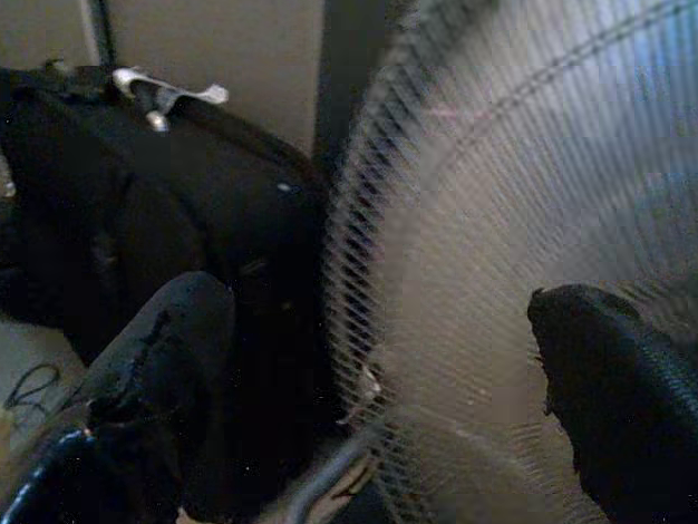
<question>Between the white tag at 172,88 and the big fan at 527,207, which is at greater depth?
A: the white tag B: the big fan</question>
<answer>A</answer>
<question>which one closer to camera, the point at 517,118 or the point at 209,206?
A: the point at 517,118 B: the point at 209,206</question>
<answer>A</answer>
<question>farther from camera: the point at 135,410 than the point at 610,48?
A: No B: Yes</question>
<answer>A</answer>
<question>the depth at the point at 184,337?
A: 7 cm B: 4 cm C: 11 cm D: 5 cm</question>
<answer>A</answer>
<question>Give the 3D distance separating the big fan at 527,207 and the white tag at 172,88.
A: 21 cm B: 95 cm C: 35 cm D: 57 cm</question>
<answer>D</answer>
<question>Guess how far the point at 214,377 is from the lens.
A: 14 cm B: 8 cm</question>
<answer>B</answer>
